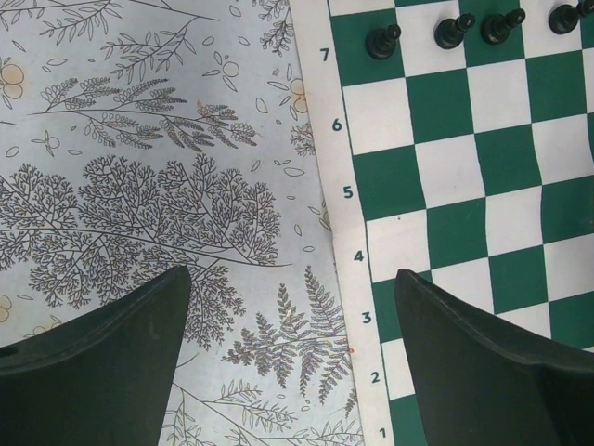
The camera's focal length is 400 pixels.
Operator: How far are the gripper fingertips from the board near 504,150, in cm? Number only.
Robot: 16.1
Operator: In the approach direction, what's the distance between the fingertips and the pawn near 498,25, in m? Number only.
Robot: 0.141
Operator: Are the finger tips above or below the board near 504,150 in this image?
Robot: below
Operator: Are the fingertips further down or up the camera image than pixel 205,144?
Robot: down
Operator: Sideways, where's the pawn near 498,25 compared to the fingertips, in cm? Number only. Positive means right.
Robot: 11.0
